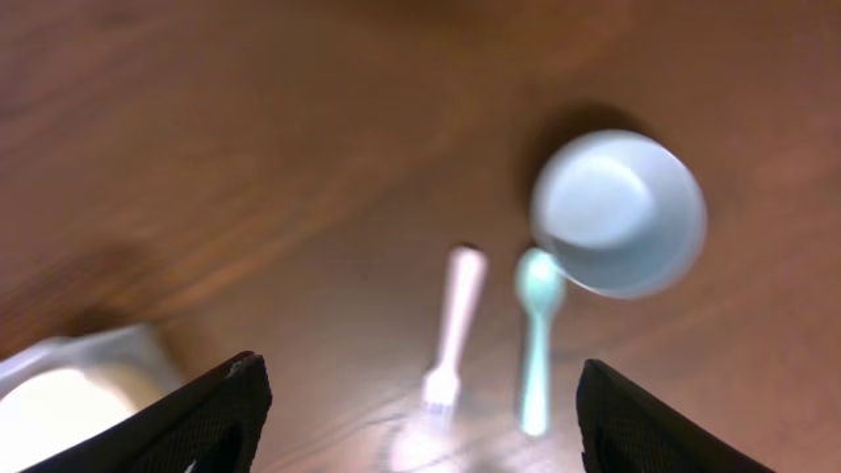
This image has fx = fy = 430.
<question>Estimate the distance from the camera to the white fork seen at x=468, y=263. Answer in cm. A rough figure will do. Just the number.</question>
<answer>36</answer>
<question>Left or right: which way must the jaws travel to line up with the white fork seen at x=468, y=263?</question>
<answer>right</answer>
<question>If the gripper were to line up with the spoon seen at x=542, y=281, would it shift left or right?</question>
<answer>right</answer>
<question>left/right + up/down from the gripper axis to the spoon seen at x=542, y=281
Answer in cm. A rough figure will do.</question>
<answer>right by 10 / down by 11</answer>
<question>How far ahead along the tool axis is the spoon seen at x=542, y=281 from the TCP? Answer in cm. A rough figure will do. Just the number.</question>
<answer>24</answer>
